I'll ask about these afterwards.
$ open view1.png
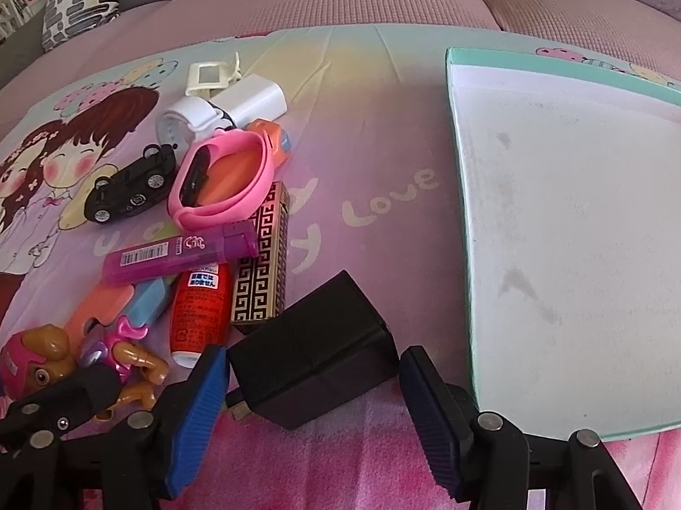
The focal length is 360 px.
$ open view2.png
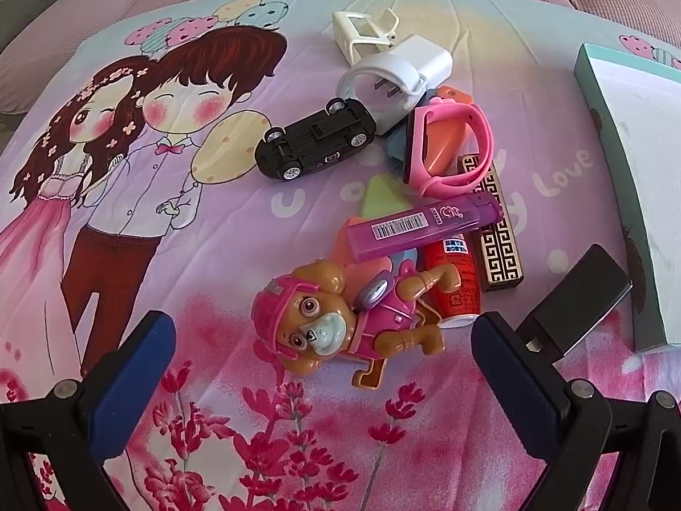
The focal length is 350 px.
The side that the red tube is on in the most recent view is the right.
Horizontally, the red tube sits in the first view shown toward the left.
